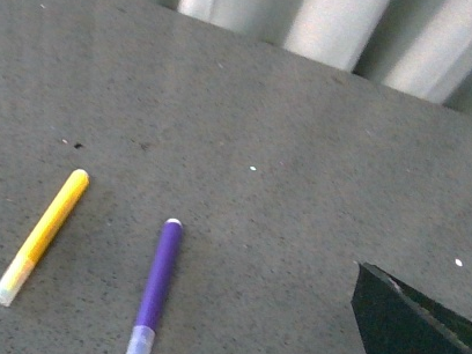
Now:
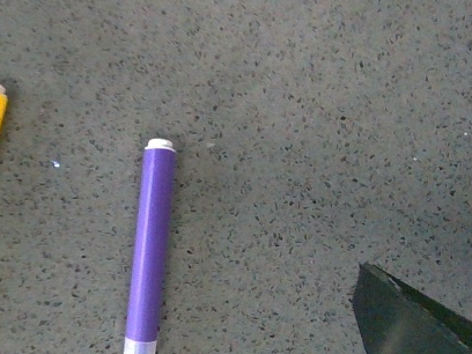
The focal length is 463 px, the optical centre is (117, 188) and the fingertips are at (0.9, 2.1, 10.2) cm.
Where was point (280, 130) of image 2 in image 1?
[245, 235]
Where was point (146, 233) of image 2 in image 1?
[159, 262]
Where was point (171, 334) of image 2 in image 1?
[163, 338]
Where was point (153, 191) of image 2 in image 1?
[166, 243]
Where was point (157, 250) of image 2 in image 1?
[164, 276]
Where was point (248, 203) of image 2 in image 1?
[222, 270]
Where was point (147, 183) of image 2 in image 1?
[163, 237]
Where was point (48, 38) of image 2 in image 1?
[117, 162]
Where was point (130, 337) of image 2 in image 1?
[138, 324]
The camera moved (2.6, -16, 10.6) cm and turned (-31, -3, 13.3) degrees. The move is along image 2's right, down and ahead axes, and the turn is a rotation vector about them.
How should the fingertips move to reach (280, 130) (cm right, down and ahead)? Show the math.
In image 1: (245, 235)
Lens distortion: small
With the camera's turn undone = (245, 235) rotated by (31, 3, -13.3) degrees = (265, -70)
Disparity in y = -70 − 130 = -200 px
Pixels from centre = -70 − 188 = -258 px
Depth = (focal length × move down − pixels from centre × move ahead) / disparity = (463 × (-16) − (-258) × 10.6) / (-200) = (-7408 − (-2734.8)) / (-200) = -4673.2 / (-200) = 23.4 cm
Right of the camera = (x − centre x) × depth / focal length = (280 − 117) × 23.4 / 463 = 8.2 cm
Down from the camera = (y − centre y) × depth / focal length = (130 − 188) × 23.4 / 463 = -2.9 cm
From the fingertips = (right, down, depth) − fingertips = (8.2, -2.9, 23.4) − (0.9, 2.1, 10.2) = (7.3, -5.0, 13.2) cm
Between the fingers? no
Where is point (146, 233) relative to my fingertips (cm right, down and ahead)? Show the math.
In image 1: (159, 262)
Lens distortion: small
With the camera's turn undone = (159, 262) rotated by (31, 3, -13.3) degrees = (174, -13)
Disparity in y = -13 − 233 = -246 px
Pixels from centre = -13 − 188 = -201 px
Depth = (focal length × move down − pixels from centre × move ahead) / disparity = (463 × (-16) − (-201) × 10.6) / (-246) = (-7408 − (-2130.6)) / (-246) = -5277.4 / (-246) = 21.5 cm
Right of the camera = (x − centre x) × depth / focal length = (146 − 117) × 21.5 / 463 = 1.3 cm
Down from the camera = (y − centre y) × depth / focal length = (233 − 188) × 21.5 / 463 = 2.1 cm
From the fingertips = (right, down, depth) − fingertips = (1.3, 2.1, 21.5) − (0.9, 2.1, 10.2) = (0.4, 0.0, 11.3) cm
Between the fingers? no
